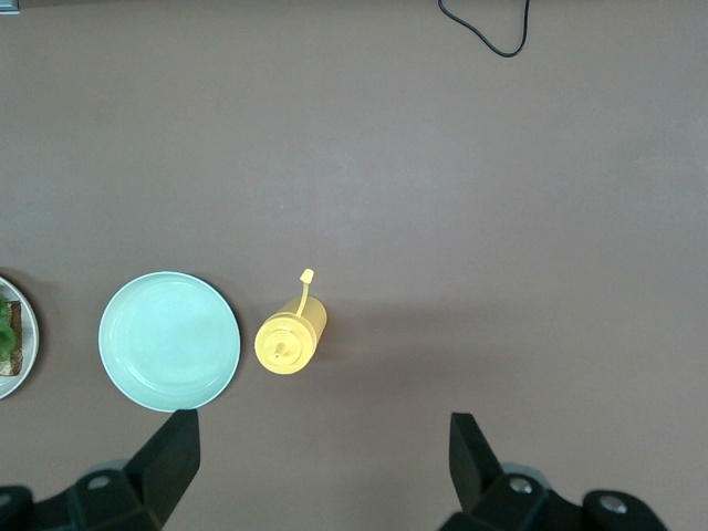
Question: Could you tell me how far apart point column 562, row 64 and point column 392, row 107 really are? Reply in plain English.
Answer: Roughly 0.239 m.

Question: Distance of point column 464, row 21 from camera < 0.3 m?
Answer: no

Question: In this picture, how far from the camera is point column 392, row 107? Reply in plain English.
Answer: Roughly 0.587 m from the viewpoint.

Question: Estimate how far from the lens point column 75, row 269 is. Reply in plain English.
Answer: It's about 0.610 m away.

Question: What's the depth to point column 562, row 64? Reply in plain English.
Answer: The camera is 0.579 m from point column 562, row 64.

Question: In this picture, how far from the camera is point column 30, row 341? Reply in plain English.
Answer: Maybe 0.605 m.

